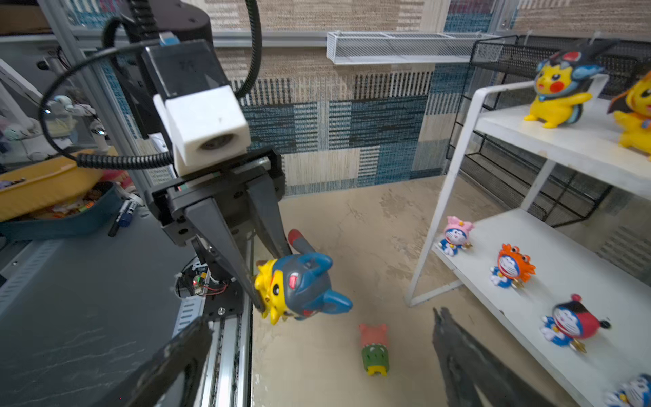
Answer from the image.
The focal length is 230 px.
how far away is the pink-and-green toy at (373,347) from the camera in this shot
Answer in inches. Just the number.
13.7
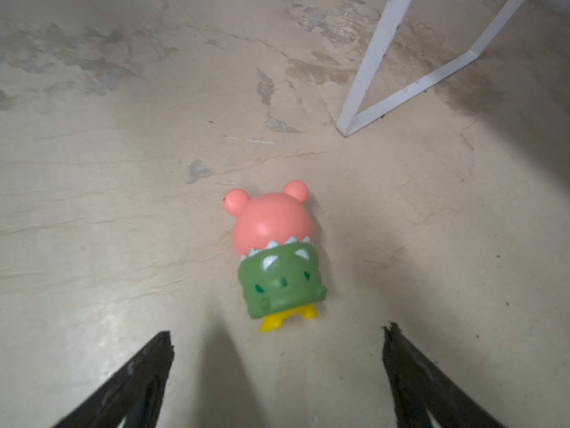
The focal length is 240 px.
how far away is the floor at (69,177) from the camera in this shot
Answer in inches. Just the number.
5.8
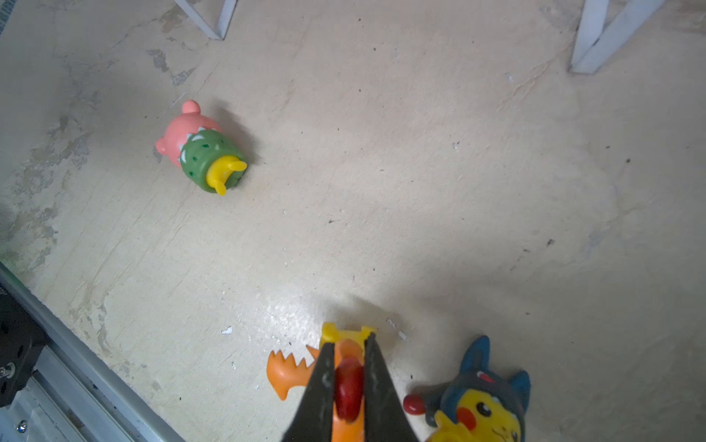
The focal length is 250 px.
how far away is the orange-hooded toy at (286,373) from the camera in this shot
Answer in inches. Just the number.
5.5
